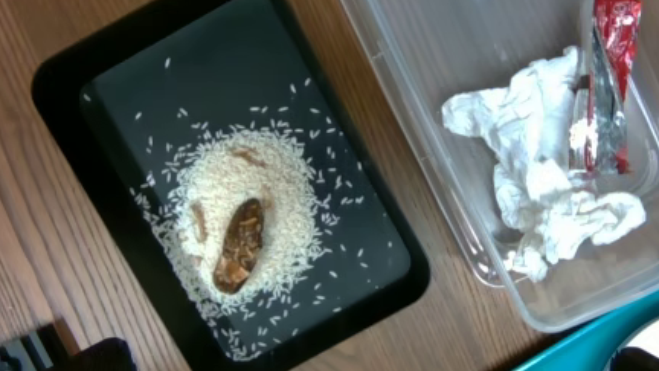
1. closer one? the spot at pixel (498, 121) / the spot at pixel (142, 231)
The spot at pixel (498, 121), I think.
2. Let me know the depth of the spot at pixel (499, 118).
I'd estimate 33.2cm.
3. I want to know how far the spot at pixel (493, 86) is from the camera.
The spot at pixel (493, 86) sits about 37.2cm away.
